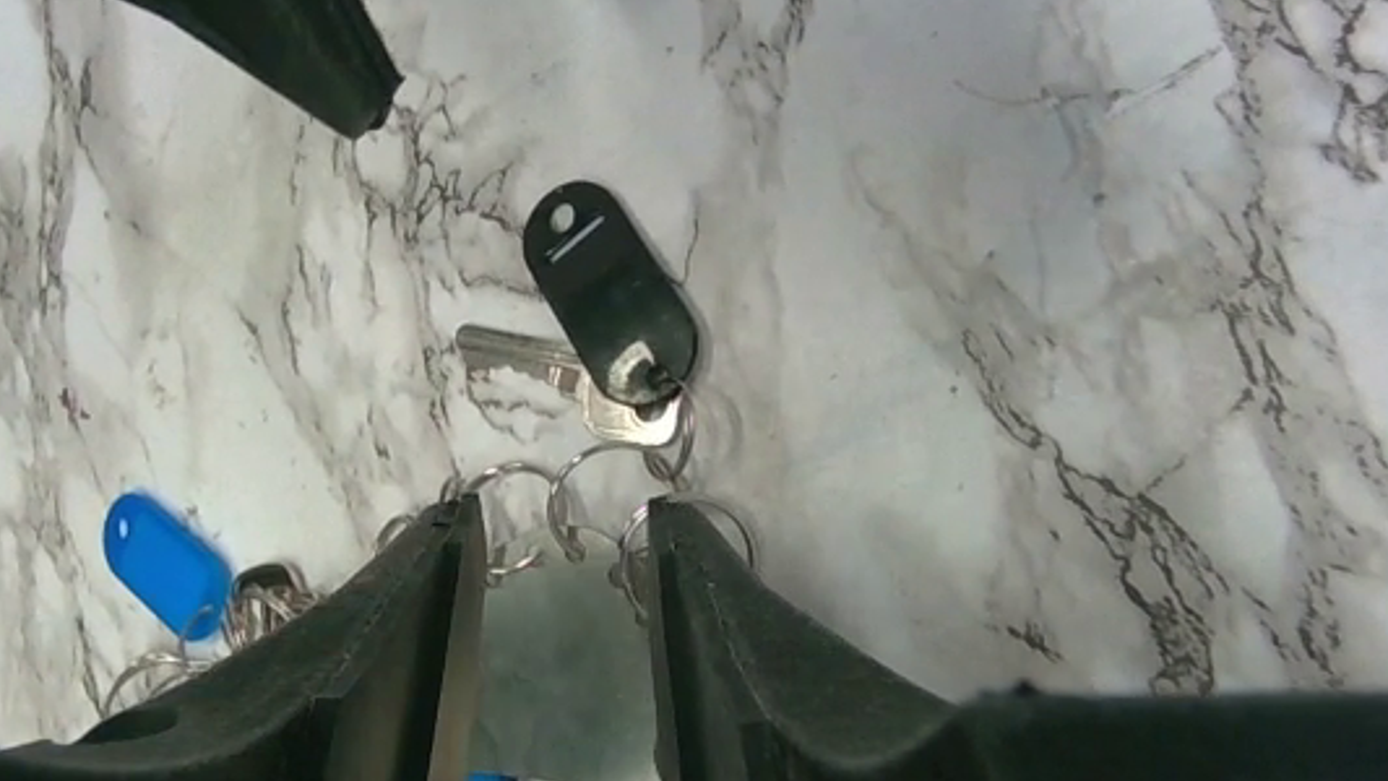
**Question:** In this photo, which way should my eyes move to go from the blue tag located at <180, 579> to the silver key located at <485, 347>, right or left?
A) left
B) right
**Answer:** B

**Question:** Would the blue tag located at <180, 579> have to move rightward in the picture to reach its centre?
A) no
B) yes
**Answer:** B

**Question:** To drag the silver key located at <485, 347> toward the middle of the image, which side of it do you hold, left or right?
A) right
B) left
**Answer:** A

